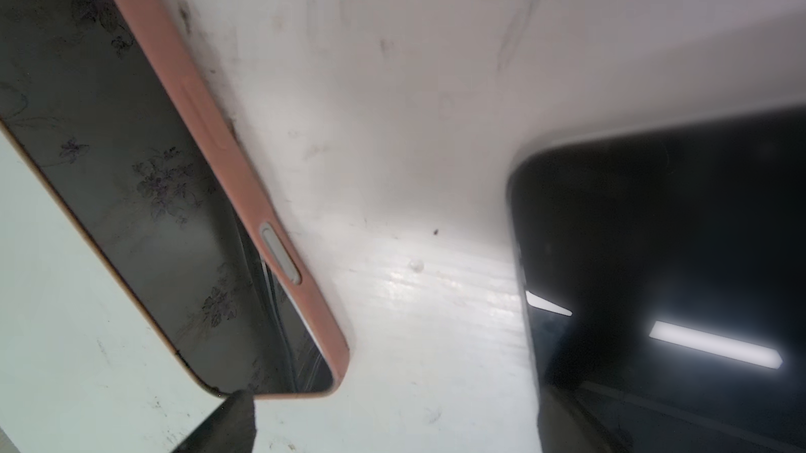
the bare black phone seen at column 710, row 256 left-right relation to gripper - Right
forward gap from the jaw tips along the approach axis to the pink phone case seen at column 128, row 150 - 32 millimeters
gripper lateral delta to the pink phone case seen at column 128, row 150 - Left by 77 millimeters
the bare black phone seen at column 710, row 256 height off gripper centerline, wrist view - Up by 51 millimeters
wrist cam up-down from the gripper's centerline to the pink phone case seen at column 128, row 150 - Up by 59 millimeters
